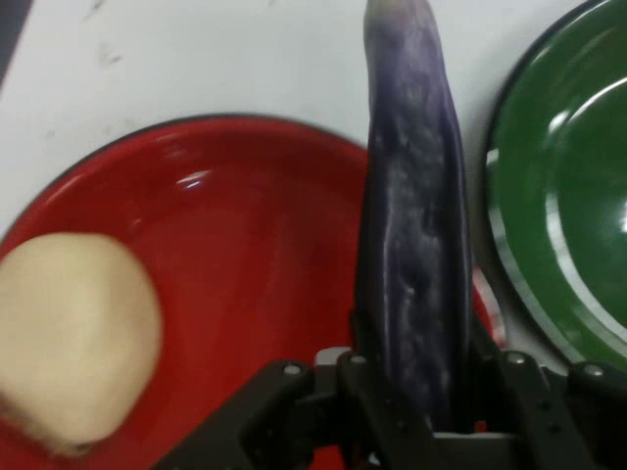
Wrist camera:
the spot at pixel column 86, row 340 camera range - 9.3 inches
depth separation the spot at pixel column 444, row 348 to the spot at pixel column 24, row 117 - 7.1 inches
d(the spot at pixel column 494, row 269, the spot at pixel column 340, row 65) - 5.3 inches
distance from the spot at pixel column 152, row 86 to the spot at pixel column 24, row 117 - 3.0 inches
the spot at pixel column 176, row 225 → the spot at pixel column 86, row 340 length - 3.3 inches
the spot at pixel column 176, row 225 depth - 12.0 inches
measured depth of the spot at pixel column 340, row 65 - 12.5 inches
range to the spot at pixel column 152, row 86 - 12.9 inches
